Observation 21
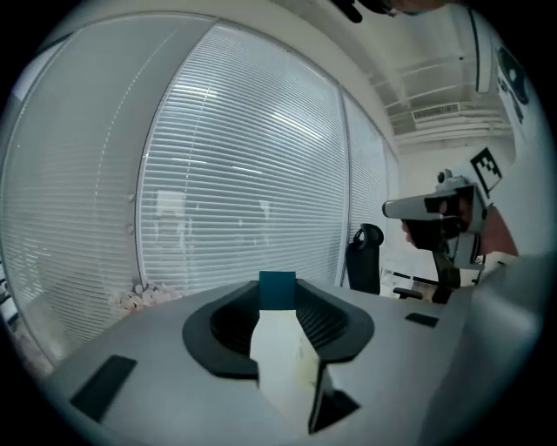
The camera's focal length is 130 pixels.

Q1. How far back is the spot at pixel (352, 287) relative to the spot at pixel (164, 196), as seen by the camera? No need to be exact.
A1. approx. 367 mm

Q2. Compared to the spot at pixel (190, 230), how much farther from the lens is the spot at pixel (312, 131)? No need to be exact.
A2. approx. 265 mm

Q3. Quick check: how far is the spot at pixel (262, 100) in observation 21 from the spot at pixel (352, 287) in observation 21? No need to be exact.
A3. approx. 1131 mm

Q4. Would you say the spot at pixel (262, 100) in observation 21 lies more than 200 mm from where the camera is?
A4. yes

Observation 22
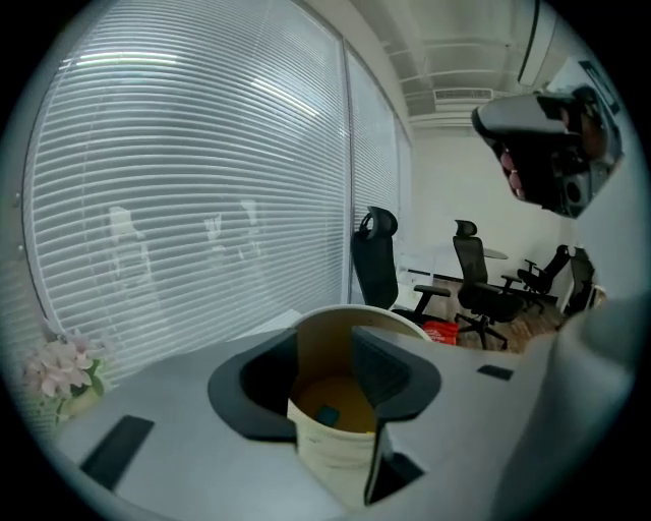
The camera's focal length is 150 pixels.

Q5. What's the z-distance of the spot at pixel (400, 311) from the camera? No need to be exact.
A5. approx. 960 mm

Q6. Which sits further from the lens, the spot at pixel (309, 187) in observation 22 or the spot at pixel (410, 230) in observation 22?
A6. the spot at pixel (410, 230) in observation 22

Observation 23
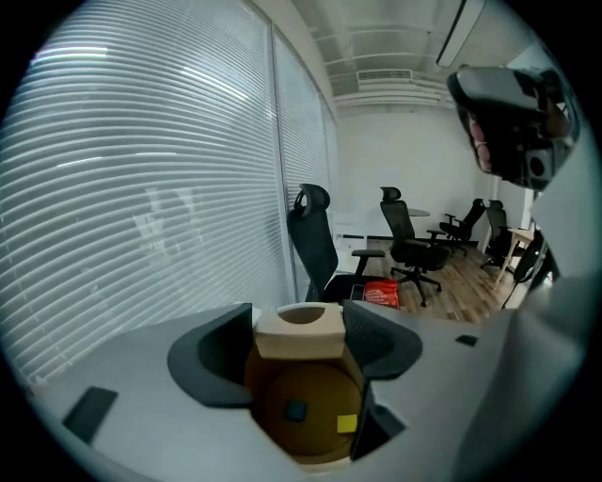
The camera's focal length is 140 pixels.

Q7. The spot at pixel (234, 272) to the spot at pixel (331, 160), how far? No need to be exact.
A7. approx. 2029 mm

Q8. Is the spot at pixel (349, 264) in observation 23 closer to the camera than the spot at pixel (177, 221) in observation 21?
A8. no

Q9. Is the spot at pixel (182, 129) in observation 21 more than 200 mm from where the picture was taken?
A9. yes

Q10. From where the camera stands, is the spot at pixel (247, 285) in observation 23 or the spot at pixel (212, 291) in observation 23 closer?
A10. the spot at pixel (212, 291) in observation 23

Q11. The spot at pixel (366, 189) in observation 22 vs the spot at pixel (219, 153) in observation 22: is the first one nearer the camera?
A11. no

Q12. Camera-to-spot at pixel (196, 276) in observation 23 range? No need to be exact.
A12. approx. 331 mm

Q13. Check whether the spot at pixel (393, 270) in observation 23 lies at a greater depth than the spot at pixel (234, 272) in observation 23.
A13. yes

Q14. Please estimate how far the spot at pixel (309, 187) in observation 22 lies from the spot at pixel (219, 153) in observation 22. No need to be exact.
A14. approx. 327 mm

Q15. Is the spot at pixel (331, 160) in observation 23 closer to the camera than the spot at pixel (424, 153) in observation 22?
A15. yes

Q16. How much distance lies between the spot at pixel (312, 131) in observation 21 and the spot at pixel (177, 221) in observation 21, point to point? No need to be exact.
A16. approx. 780 mm

